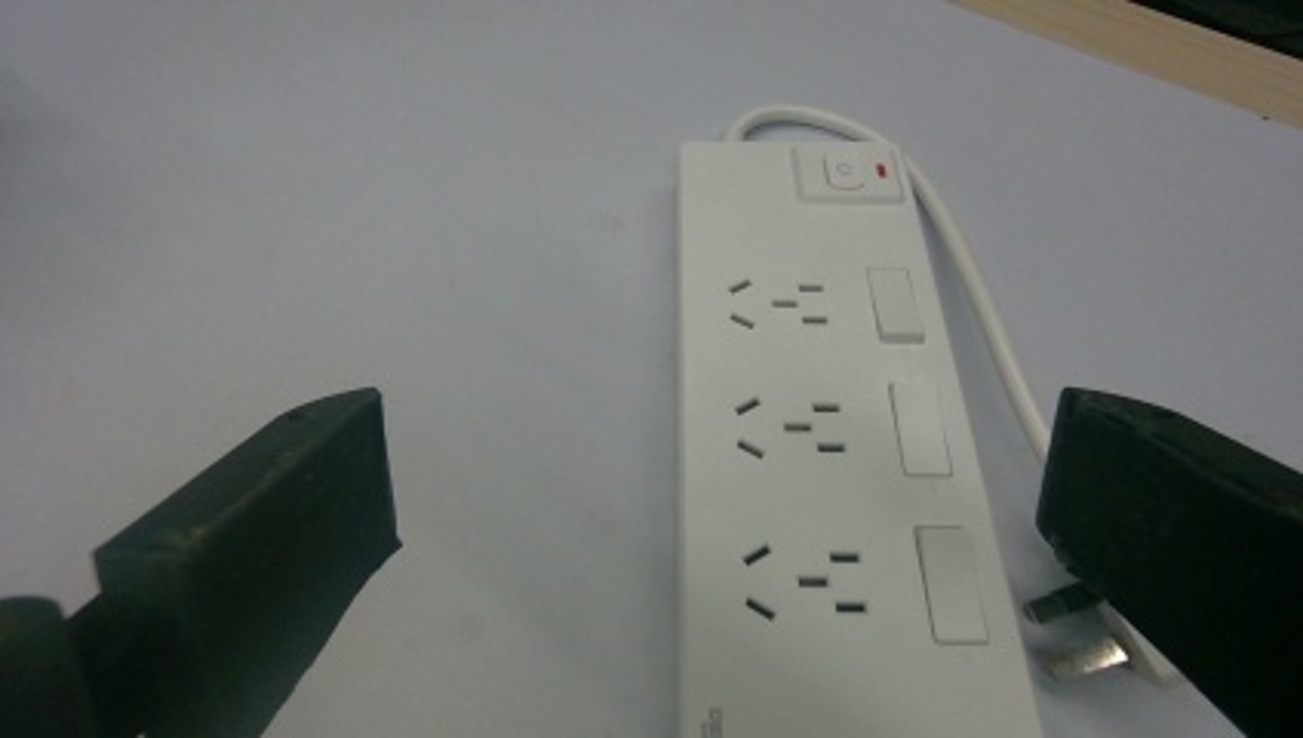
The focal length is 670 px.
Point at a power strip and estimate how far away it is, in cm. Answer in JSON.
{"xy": [849, 625], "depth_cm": 16.7}
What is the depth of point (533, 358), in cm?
23.6
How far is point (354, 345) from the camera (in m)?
0.24
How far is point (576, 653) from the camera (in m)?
0.19
